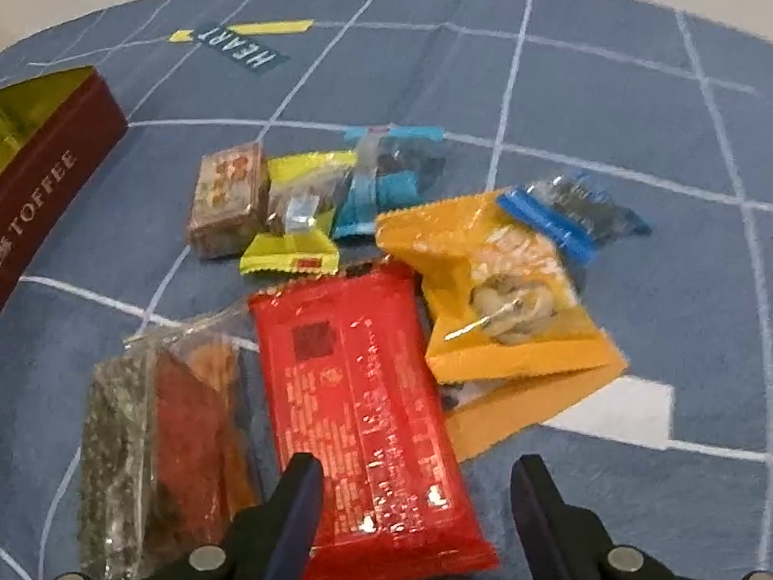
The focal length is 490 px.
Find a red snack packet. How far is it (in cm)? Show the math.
Position in the image: (351, 389)
Opposite edges: (276, 447), (442, 415)
Size in the image = √((442 − 276)² + (447 − 415)²) = 169 px
Physical size ≈ 5.2 cm
Depth = focal length × physical size / size in the image = 490 × 5.2 / 169 = 15.1 cm
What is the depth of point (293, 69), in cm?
27.3
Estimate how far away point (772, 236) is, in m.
0.19
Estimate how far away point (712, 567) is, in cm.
12.4
